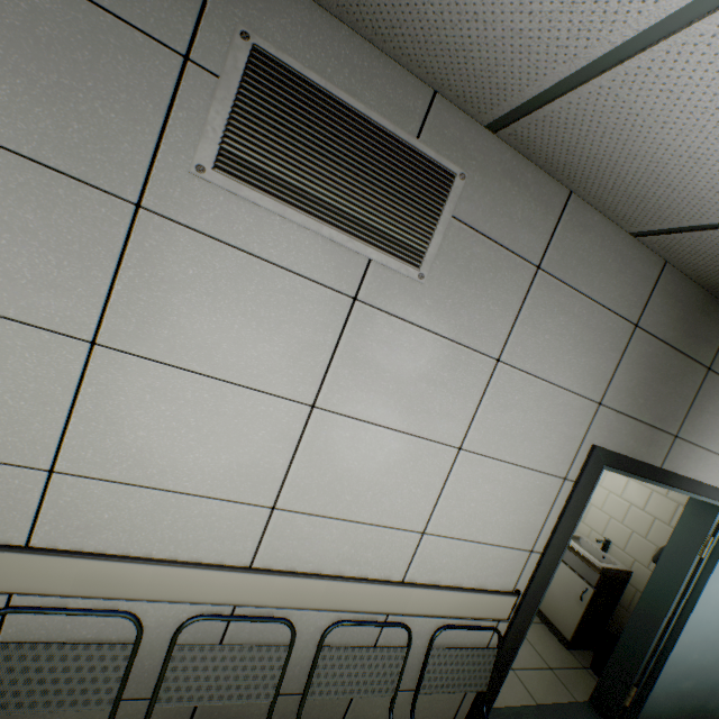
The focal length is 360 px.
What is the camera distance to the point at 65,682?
135 cm

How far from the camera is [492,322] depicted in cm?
174

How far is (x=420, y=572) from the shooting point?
1932 millimetres

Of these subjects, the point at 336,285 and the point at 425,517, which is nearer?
the point at 336,285

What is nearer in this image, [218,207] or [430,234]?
[218,207]

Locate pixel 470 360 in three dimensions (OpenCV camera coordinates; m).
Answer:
(0.54, 0.00, 1.74)

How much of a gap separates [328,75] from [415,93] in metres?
0.34

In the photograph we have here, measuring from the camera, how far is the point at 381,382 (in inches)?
63.5

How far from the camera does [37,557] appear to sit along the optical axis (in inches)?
50.1

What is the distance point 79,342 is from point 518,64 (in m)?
1.69

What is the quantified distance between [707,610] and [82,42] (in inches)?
194

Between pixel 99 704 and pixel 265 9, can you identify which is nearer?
pixel 265 9

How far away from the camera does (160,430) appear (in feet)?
4.45

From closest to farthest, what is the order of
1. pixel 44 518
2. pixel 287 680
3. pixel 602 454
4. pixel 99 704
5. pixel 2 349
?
pixel 2 349 → pixel 44 518 → pixel 99 704 → pixel 287 680 → pixel 602 454

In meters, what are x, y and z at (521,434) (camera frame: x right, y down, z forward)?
(0.88, 0.41, 1.95)

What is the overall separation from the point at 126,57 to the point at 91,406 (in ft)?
3.68

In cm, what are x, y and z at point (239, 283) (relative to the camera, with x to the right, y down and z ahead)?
(-44, -28, 134)

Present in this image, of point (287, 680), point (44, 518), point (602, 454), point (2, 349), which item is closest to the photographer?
point (2, 349)

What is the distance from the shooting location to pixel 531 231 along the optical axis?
170 centimetres

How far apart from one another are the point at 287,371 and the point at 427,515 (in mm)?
1073

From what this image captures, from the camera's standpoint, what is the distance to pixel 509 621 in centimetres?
226

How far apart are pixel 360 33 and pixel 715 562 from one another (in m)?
4.12

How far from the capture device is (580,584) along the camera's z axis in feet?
12.4
